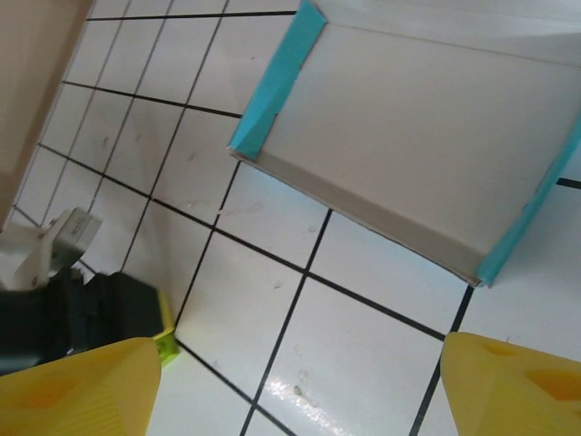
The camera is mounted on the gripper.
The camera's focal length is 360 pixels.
Query: To drag the brick at (165, 343) toward the centre of the photo, which way should it be pulled, left or right?
A. right
B. left
Result: A
Query: Looking at this photo directly, which side of the picture is the paper box at (408, 136) on, left or right?
A. left
B. right
Result: B
